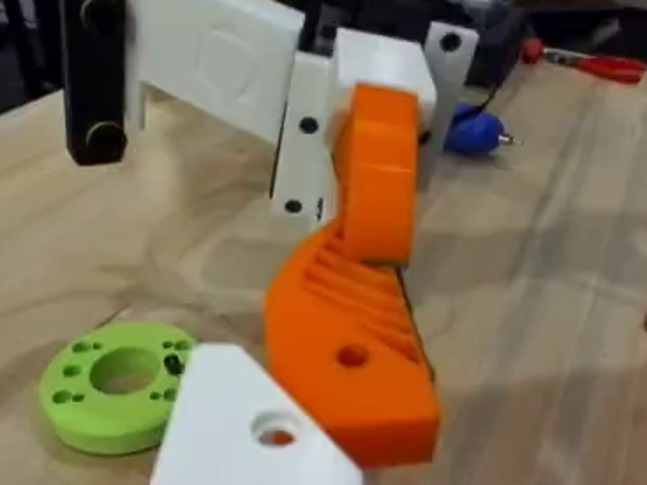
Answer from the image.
Of point [478, 277] and the empty holder @ [81, 408], the one farther from the camera is point [478, 277].
Point [399, 424] appears at a camera distance of 4.4 inches.
From where the picture was taken, point [46, 90] is about 108.1 inches away.
